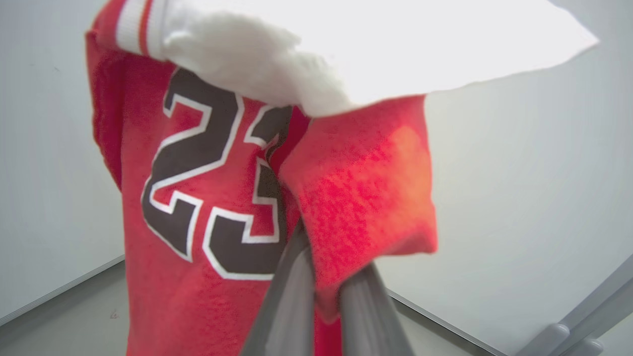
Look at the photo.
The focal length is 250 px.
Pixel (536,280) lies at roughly 49.3 centimeters from the camera.
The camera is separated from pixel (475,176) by 48.9 centimeters.
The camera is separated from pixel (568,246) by 44.8 centimeters.
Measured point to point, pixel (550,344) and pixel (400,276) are 33.8 centimeters apart.
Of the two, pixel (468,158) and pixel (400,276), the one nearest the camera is pixel (468,158).
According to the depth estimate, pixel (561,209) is 43.6 centimeters from the camera.
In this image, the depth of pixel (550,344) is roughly 50.0 centimeters.
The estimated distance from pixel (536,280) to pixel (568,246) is 9.6 centimeters.
